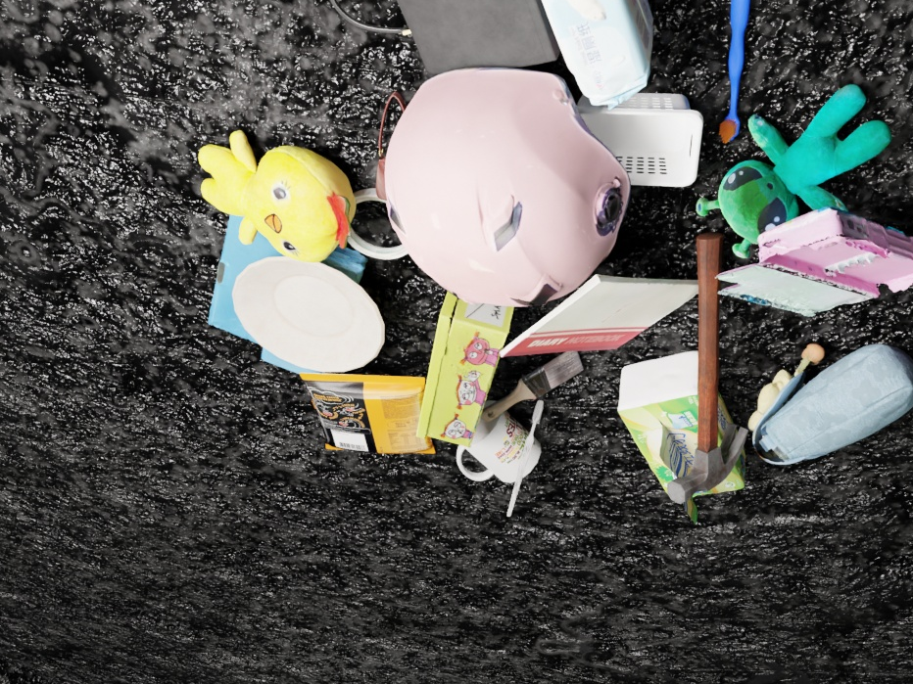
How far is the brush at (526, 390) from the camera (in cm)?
113.6
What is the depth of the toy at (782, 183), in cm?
85.5
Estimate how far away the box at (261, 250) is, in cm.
112.6
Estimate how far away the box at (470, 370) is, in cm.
107.2
